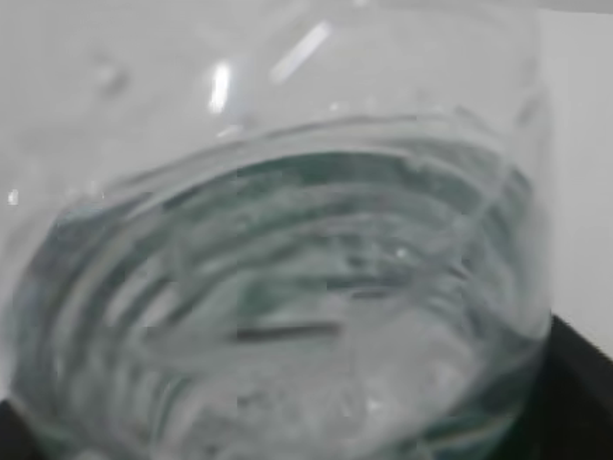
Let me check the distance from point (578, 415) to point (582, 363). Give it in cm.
~0.8 cm
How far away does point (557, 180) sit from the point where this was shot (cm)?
~22.5 cm
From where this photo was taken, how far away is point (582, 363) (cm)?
~9.5 cm
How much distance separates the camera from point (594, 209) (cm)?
~21.1 cm
